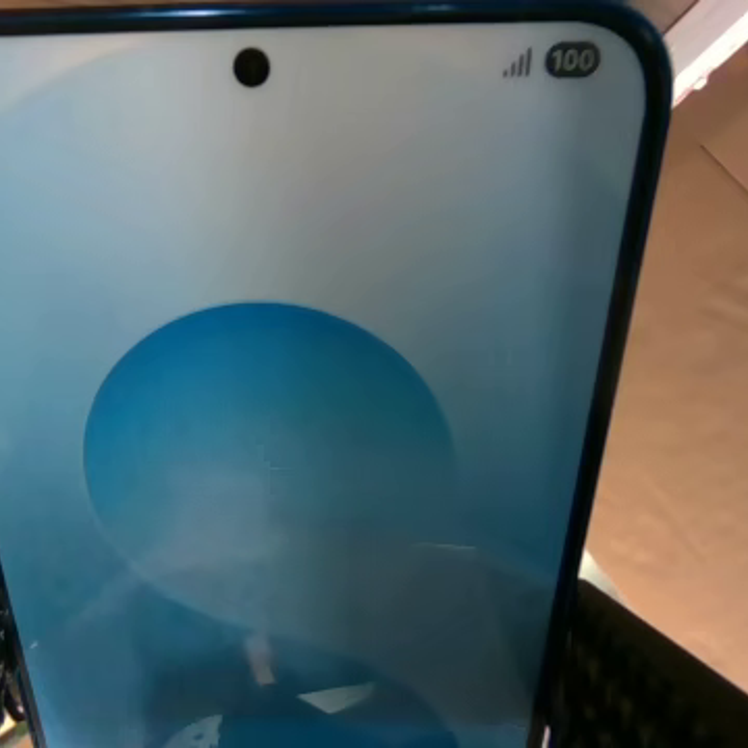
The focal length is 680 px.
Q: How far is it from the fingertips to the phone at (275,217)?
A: Looks like 0.057 meters.
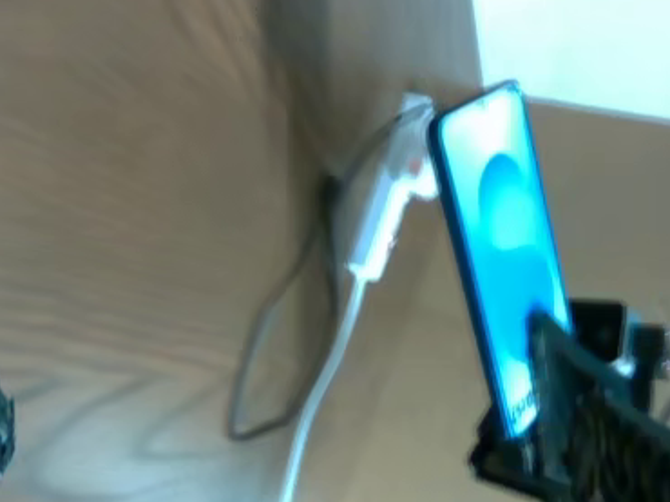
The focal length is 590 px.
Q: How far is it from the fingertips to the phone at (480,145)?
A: Looks like 0.199 meters.
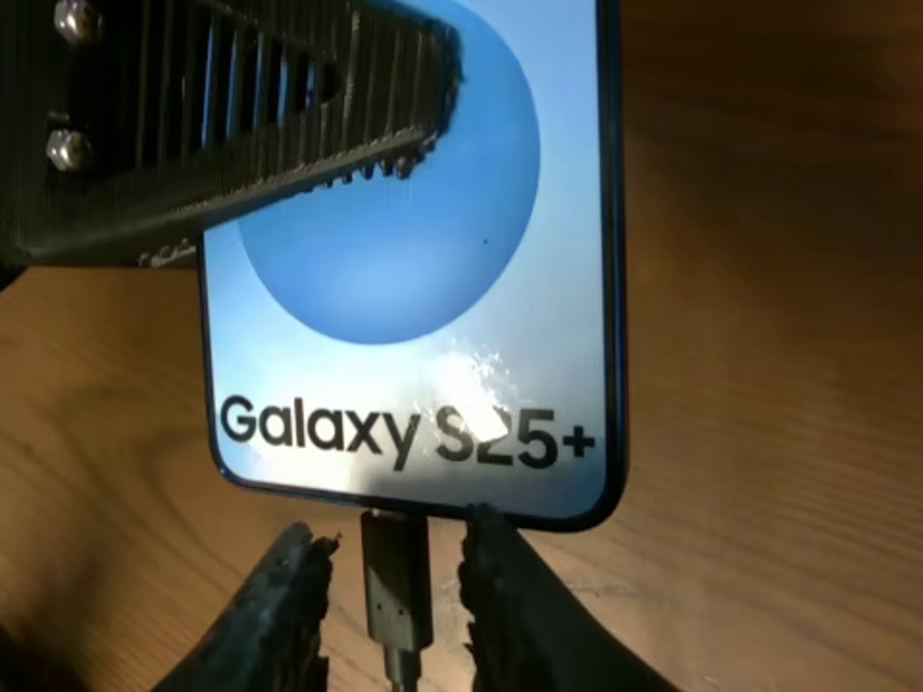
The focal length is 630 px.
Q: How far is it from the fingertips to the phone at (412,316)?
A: Looks like 0.039 meters.
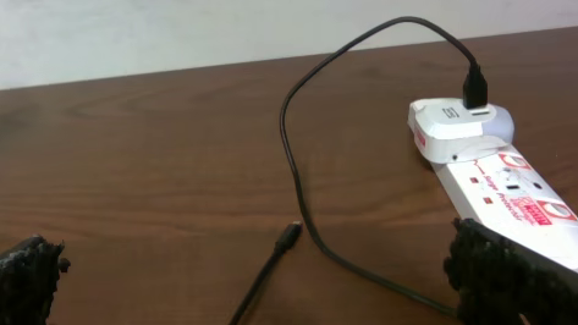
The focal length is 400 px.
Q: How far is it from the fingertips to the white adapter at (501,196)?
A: Looks like 0.264 meters.
